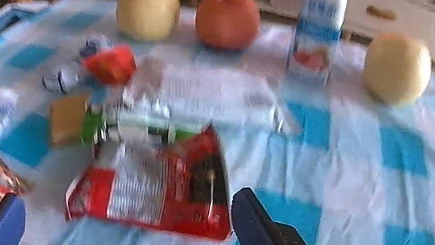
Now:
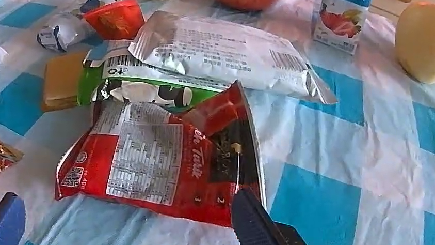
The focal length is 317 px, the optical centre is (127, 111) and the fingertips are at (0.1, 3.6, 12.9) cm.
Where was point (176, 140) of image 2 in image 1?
[162, 171]
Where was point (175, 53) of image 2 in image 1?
[161, 99]
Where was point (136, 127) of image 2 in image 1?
[130, 161]
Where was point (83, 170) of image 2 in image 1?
[88, 197]
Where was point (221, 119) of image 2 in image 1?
[198, 153]
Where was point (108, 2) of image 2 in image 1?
[104, 49]
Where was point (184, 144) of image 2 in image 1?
[169, 174]
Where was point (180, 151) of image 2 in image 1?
[165, 179]
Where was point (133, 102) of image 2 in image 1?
[127, 140]
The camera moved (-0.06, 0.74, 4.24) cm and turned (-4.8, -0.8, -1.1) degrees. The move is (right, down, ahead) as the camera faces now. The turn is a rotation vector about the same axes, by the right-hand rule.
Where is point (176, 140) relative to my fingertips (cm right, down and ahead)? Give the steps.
Match in image 1: (162, 171)
Lens distortion: small
With the camera's turn undone = (162, 171) rotated by (4.8, 0.8, 1.1) degrees = (165, 145)
Disparity in x = 165 - 176 = -11 px
Pixels from centre = 165 - 127 = 38 px
Depth = (focal length * move right - pixels from centre * move ahead) / disparity = (317 * (-0.06) - 38 * 4.24) / (-11) = (-19.02 - 161.12) / (-11) = -180.14 / (-11) = 16.4 cm
Right of the camera = (x - centre x) * depth / focal length = (176 - 127) * 16.4 / 317 = 2.5 cm
Down from the camera = (y - centre y) * depth / focal length = (140 - 111) * 16.4 / 317 = 1.5 cm
From the fingertips = (right, down, depth) - fingertips = (2.5, 1.5, 16.4) - (0.1, 3.6, 12.9) = (2.4, -2.1, 3.5) cm
Between the fingers? no
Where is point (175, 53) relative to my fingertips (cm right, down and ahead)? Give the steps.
Match in image 1: (161, 99)
Lens distortion: small
With the camera's turn undone = (161, 99) rotated by (4.8, 0.8, 1.1) degrees = (166, 73)
Disparity in y = 73 - 53 = 20 px
Pixels from centre = 73 - 111 = -38 px
Depth = (focal length * move down - pixels from centre * move ahead) / disparity = (317 * 0.74 - (-38) * 4.24) / 20 = (234.58 - (-161.12)) / 20 = 395.7 / 20 = 19.8 cm
Right of the camera = (x - centre x) * depth / focal length = (175 - 127) * 19.8 / 317 = 3.0 cm
Down from the camera = (y - centre y) * depth / focal length = (53 - 111) * 19.8 / 317 = -3.6 cm
From the fingertips = (right, down, depth) - fingertips = (3.0, -3.6, 19.8) - (0.1, 3.6, 12.9) = (2.9, -7.2, 6.9) cm
Between the fingers? no
